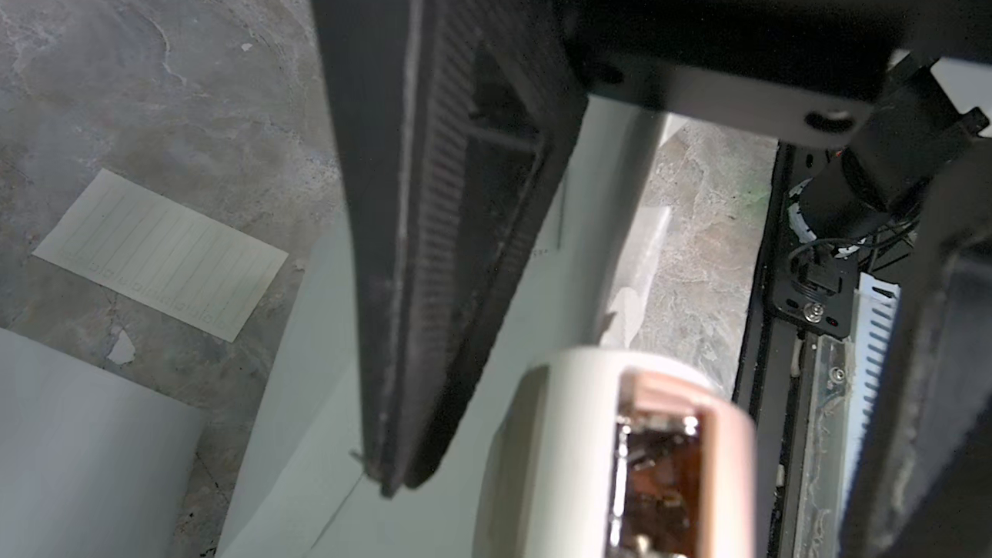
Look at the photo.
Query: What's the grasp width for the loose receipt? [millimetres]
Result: 68 millimetres.
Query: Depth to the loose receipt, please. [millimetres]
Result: 347 millimetres.
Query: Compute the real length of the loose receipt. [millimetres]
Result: 140 millimetres.
